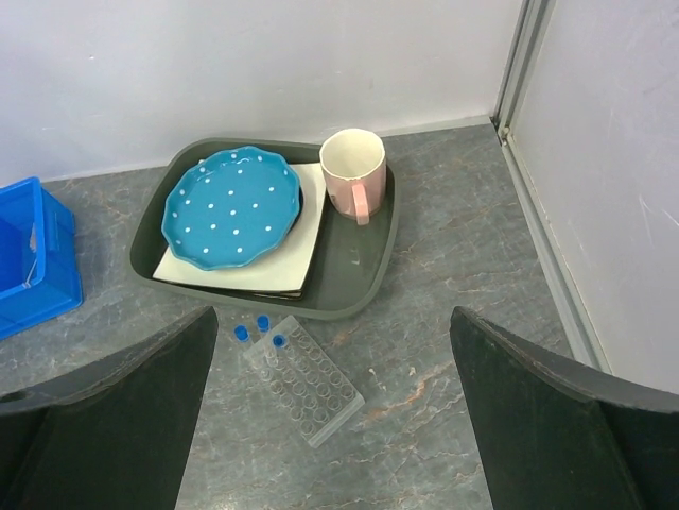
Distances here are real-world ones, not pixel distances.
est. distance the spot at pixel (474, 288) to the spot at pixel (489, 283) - 21 millimetres.
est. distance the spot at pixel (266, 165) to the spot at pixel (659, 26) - 452 millimetres.
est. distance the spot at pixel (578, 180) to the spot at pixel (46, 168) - 823 millimetres.
